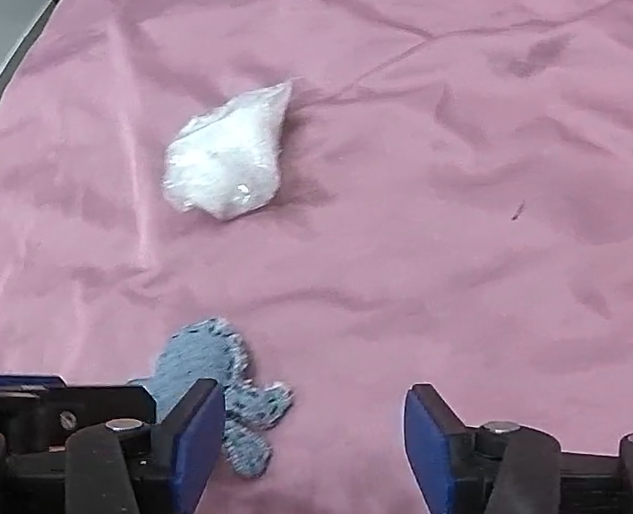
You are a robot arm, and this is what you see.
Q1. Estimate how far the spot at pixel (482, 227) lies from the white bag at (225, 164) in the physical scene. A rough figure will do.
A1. 123 mm

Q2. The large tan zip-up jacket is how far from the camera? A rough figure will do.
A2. large tan zip-up jacket not found

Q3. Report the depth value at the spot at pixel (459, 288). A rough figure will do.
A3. 247 mm

